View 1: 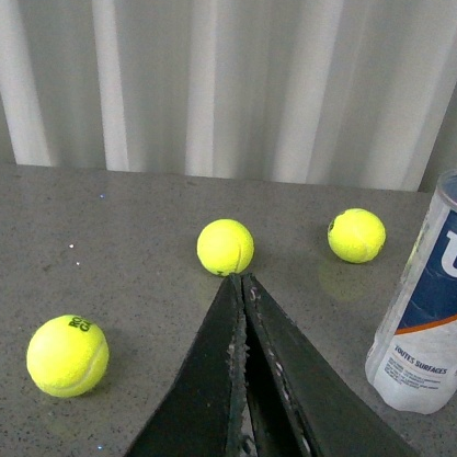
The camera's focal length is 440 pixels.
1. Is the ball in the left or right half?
left
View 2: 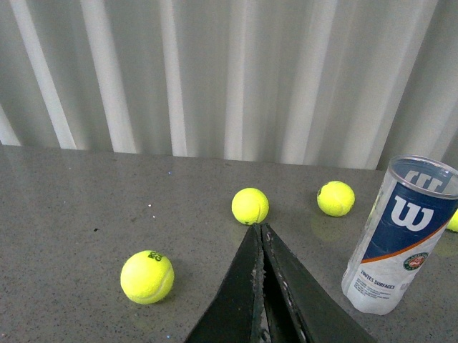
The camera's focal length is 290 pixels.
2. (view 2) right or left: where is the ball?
left
